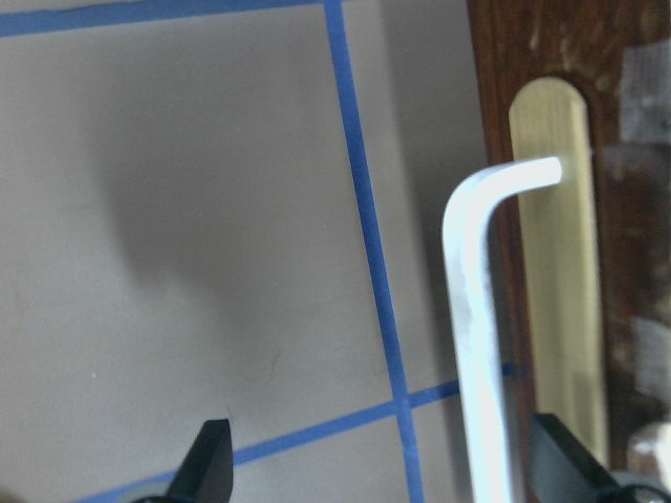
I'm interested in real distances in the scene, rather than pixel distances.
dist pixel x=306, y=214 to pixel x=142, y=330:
10.5 centimetres
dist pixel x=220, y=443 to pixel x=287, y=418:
15.3 centimetres
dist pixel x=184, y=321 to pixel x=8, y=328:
8.1 centimetres
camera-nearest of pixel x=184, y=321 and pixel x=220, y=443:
pixel x=220, y=443
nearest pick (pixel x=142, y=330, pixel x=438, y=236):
pixel x=142, y=330
